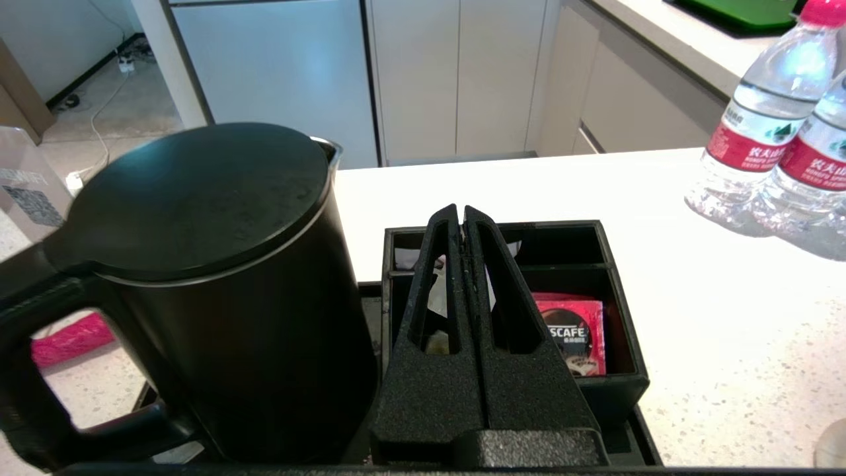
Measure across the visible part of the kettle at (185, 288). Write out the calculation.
Physical span ≈ 17.7 cm
Edges: (181, 132), (189, 440)
Apparent span = √((189 − 181)² + (440 − 132)²) = 308 px
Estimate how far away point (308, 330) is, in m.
0.219
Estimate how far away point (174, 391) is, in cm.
22.5
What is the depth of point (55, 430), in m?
0.206
